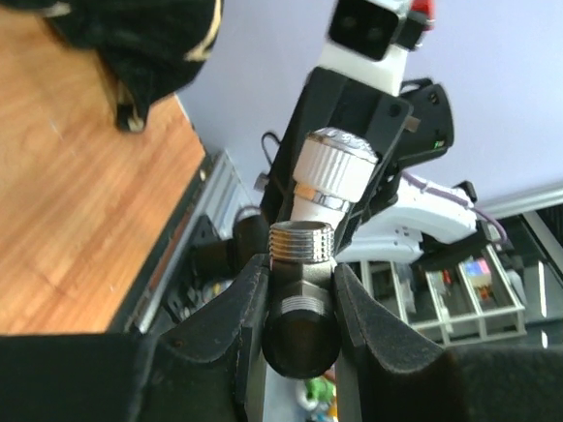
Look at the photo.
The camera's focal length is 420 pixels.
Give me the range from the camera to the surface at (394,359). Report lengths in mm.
66
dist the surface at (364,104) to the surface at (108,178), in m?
0.34
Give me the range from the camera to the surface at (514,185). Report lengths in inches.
32
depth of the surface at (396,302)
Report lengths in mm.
4347
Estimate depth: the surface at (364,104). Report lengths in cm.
26
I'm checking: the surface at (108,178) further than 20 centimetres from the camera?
yes
